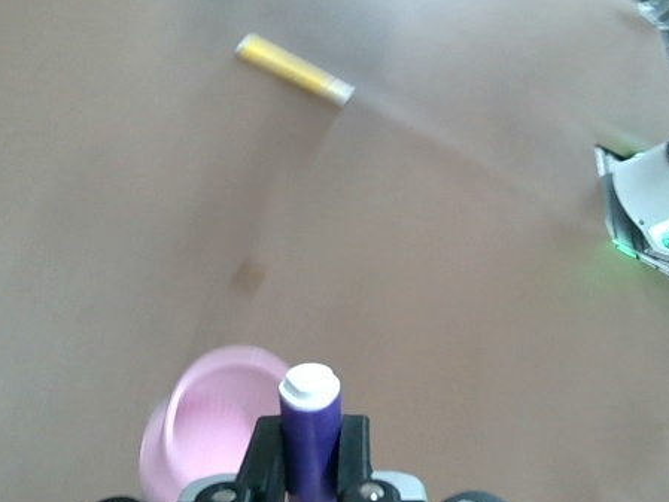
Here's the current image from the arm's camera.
<question>Which is farther away in this picture, the spot at pixel <169, 251> or the spot at pixel <100, 490>?</question>
<answer>spot at pixel <169, 251></answer>
<question>At what distance from the camera does the spot at pixel <431, 388> appear in m?</question>
<answer>0.538</answer>
<question>Depth estimate for the spot at pixel <20, 303>, please. Answer in m.</question>
<answer>0.409</answer>
<question>Length of the straight line joining the spot at pixel <572, 462> and the spot at pixel <100, 490> in m?</question>
<answer>0.442</answer>
<question>Which is more close to camera, the spot at pixel <97, 234> or the spot at pixel <572, 462>?</question>
<answer>spot at pixel <97, 234></answer>
